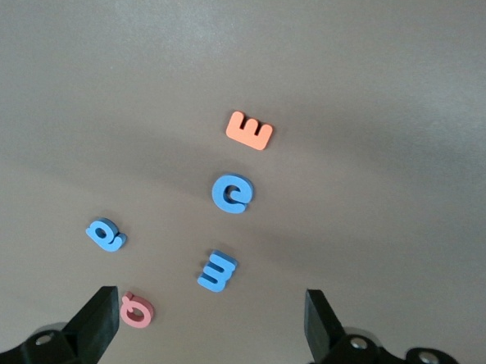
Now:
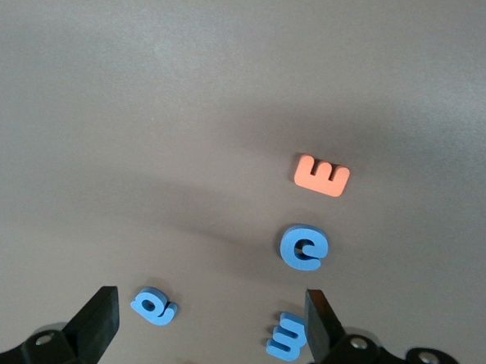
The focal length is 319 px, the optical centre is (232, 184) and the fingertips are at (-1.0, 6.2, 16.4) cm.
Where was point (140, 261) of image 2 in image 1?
[96, 194]
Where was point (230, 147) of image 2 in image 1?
[175, 99]
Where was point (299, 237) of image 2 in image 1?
[228, 183]
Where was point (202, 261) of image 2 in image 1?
[148, 198]
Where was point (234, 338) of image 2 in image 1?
[172, 268]
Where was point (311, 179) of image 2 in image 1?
[239, 132]
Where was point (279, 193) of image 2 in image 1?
[214, 143]
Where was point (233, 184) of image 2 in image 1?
[177, 132]
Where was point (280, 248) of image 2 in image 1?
[212, 191]
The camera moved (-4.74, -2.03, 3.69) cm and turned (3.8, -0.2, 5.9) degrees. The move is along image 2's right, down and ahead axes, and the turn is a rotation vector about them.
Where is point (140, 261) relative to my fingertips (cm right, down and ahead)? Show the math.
Same point in image 1: (96, 194)
Lens distortion: small
Corrected for the turn = (96, 194) rotated by (-3.8, 0.2, -5.9) degrees = (99, 229)
Shift in x = 99 − 140 = -41 px
Pixels from centre = 99 − 232 = -133 px
Depth = (focal length × move right − pixels from centre × move ahead) / shift = (319 × (-4.74) − (-133) × 3.69) / (-41) = (-1512.06 − (-490.77)) / (-41) = -1021.29 / (-41) = 24.9 cm
Right of the camera = (x − centre x) × depth / focal length = (140 − 232) × 24.9 / 319 = -7.2 cm
Down from the camera = (y − centre y) × depth / focal length = (261 − 184) × 24.9 / 319 = 6.0 cm
Offset = (right, down, depth) − fingertips = (-7.2, 6.0, 24.9) − (-1.0, 6.2, 16.4) = (-6.2, -0.2, 8.5) cm
Between the fingers? no
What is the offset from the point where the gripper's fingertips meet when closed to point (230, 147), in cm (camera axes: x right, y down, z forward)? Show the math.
Same point in image 1: (175, 99)
Lens distortion: small
Corrected for the turn = (175, 99) rotated by (-3.8, 0.2, -5.9) degrees = (170, 127)
Shift in x = 170 − 230 = -60 px
Pixels from centre = 170 − 232 = -62 px
Depth = (focal length × move right − pixels from centre × move ahead) / shift = (319 × (-4.74) − (-62) × 3.69) / (-60) = (-1512.06 − (-228.78)) / (-60) = -1283.28 / (-60) = 21.4 cm
Right of the camera = (x − centre x) × depth / focal length = (230 − 232) × 21.4 / 319 = -0.1 cm
Down from the camera = (y − centre y) × depth / focal length = (147 − 184) × 21.4 / 319 = -2.5 cm
Offset = (right, down, depth) − fingertips = (-0.1, -2.5, 21.4) − (-1.0, 6.2, 16.4) = (0.9, -8.7, 5.0) cm
Between the fingers? no
